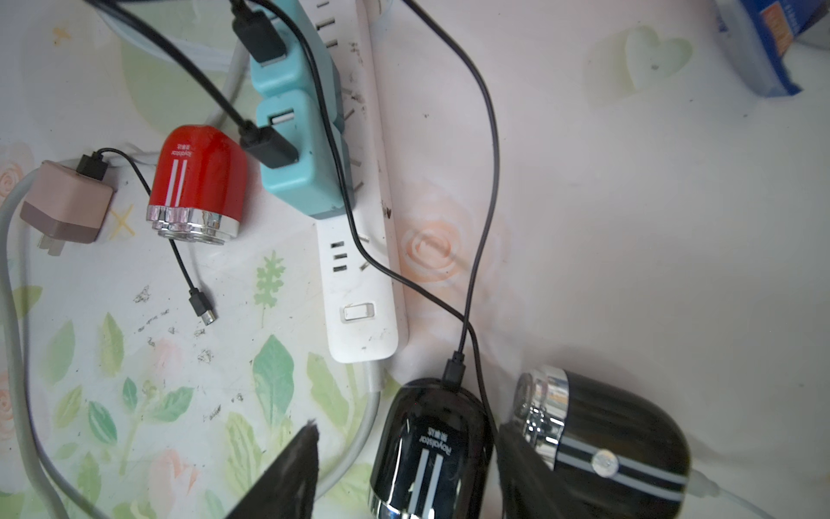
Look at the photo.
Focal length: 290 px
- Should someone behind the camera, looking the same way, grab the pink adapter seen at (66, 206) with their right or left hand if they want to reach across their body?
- Right.
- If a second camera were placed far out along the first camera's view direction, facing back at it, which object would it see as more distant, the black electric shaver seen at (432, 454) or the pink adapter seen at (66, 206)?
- The black electric shaver.
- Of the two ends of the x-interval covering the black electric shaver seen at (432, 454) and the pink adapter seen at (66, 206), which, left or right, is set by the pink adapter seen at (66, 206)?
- Left.
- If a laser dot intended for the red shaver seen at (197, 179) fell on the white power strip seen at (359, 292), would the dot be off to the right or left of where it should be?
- Right.
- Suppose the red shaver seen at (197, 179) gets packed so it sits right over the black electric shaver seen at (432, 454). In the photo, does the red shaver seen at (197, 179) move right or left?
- Right.
